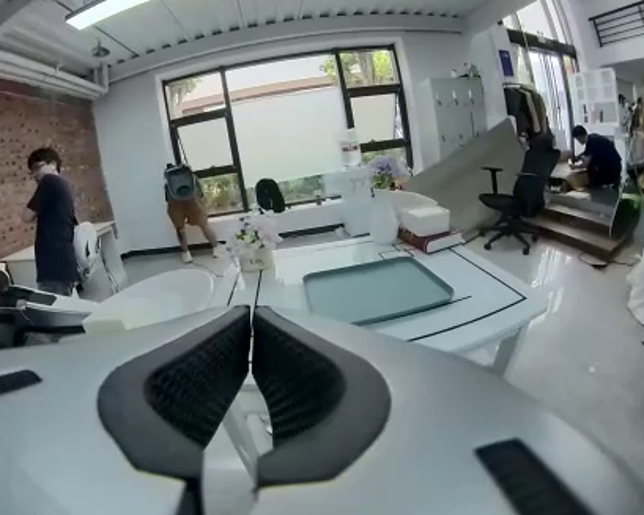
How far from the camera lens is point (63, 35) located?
757mm

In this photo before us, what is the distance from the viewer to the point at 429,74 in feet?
9.28

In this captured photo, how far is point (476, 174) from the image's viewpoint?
2.73 metres

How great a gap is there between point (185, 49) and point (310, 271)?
3.32m

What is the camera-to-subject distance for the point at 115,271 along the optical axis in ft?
7.55

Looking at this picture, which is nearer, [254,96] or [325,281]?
[325,281]

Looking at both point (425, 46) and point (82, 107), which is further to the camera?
point (425, 46)

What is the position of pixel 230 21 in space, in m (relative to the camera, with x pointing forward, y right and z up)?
(1.778, -0.926, 2.764)

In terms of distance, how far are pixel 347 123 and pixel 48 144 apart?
4033 mm

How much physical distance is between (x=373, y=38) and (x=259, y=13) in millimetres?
1683

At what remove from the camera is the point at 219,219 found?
10.262 ft

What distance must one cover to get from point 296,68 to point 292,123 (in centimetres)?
84.4

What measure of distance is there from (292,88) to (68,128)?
10.605ft

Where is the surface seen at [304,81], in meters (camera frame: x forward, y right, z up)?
(2.819, -0.126, 2.486)

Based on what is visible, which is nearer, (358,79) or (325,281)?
(325,281)

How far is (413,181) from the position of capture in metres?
2.70

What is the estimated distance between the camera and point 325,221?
10.958 feet

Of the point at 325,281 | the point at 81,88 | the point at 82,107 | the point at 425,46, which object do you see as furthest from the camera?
the point at 425,46

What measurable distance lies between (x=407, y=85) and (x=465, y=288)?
355.7 centimetres

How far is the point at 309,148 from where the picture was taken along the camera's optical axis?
3222 millimetres

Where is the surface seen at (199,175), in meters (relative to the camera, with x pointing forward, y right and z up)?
(3.038, -1.794, 1.169)

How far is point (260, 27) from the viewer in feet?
6.72

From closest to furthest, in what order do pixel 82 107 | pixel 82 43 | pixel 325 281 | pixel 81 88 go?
pixel 325 281, pixel 82 43, pixel 81 88, pixel 82 107
